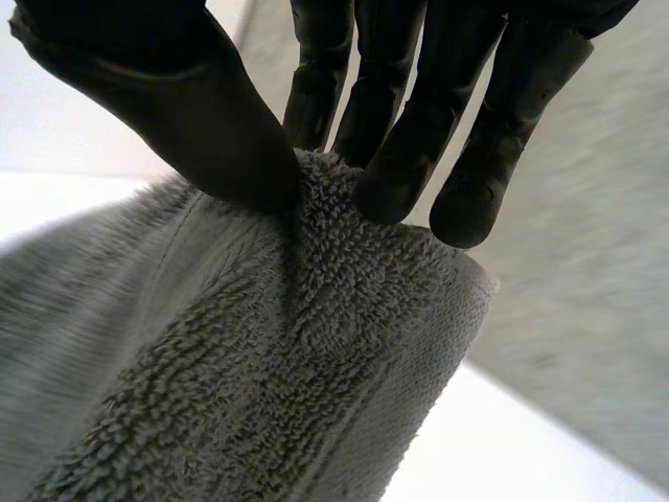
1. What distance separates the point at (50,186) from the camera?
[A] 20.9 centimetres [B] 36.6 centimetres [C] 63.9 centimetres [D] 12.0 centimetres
C
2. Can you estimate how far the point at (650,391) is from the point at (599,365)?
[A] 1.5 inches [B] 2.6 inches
B
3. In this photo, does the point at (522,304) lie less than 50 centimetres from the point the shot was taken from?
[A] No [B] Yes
A
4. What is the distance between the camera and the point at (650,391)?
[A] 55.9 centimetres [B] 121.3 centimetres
A
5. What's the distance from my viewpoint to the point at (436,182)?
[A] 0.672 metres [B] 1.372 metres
A
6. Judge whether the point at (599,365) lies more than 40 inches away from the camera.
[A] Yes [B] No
B
